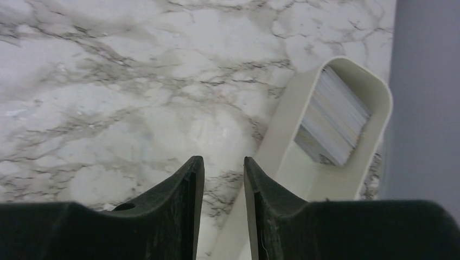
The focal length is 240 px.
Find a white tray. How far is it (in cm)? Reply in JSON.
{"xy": [318, 181], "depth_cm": 31.9}
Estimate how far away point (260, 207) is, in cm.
7.6
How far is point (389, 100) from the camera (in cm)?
26.4
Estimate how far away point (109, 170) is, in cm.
26.5
